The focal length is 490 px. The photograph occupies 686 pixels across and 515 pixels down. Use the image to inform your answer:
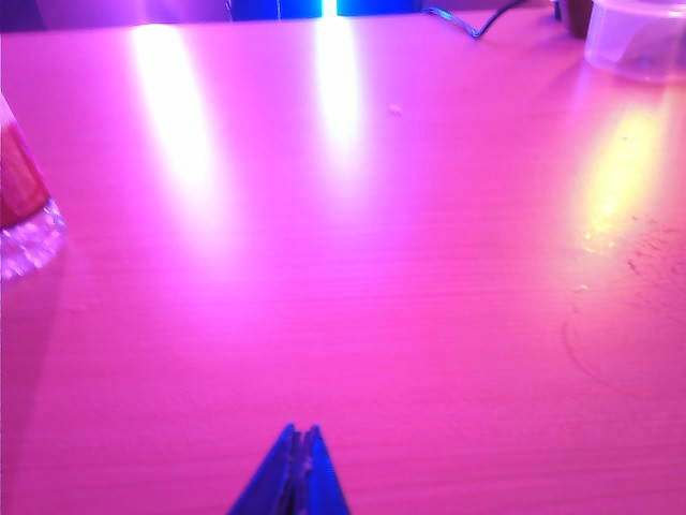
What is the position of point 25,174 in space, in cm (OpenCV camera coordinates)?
(-19.1, -4.8, 28.9)

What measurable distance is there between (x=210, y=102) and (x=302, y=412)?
41.1cm

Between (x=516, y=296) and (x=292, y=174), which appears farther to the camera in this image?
(x=292, y=174)

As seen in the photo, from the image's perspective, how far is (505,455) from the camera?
0.21 meters

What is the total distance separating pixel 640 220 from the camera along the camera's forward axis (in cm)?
34.1

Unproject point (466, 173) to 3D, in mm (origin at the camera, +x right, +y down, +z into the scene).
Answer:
(96, -68, 399)

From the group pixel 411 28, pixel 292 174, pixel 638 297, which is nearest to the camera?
pixel 638 297

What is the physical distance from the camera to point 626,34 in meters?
0.55

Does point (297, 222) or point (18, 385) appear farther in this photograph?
point (297, 222)

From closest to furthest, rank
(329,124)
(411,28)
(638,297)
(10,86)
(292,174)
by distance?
(638,297), (292,174), (329,124), (10,86), (411,28)

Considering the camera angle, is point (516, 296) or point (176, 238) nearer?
point (516, 296)

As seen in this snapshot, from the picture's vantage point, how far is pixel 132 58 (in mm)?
664

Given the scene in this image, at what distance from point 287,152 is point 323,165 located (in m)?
0.04

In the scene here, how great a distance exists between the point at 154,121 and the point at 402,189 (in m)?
0.28

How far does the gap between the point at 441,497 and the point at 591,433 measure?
75mm

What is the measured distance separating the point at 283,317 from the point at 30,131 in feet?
1.25

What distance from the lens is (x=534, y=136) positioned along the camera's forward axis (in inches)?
17.64

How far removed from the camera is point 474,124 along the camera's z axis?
472 mm

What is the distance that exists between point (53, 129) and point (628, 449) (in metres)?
0.54

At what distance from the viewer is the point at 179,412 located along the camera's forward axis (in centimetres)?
22.9

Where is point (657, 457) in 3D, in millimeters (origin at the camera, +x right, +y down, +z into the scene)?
(130, 85, 206)

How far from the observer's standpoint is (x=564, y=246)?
1.052 ft

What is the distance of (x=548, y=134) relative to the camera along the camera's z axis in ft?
1.48
